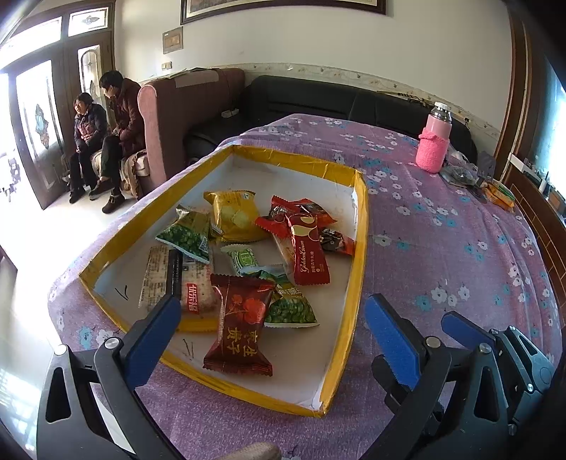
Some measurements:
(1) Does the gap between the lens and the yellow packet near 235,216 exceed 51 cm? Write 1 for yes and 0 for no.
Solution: 0
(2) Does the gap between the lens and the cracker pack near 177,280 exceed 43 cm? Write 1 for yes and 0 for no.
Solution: 0
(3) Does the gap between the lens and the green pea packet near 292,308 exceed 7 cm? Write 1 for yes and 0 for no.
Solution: 1
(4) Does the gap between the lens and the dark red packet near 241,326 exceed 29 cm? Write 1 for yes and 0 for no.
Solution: 0
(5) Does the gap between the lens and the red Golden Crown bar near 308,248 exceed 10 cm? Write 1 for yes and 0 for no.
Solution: 1
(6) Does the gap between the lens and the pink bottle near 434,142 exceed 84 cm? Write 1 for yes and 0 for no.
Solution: 0
